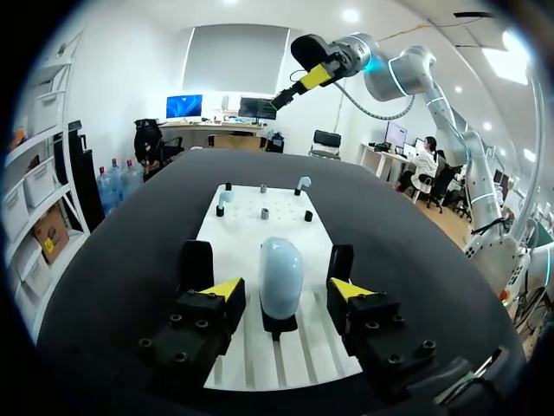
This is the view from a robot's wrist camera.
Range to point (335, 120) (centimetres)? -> About 254.3 centimetres
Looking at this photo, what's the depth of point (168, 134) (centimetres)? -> About 219.7 centimetres
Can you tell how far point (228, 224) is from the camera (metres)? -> About 0.220 metres
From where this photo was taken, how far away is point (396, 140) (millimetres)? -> About 2381 millimetres
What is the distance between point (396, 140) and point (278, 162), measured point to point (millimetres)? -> About 2759 millimetres
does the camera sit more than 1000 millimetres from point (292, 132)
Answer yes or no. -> Yes
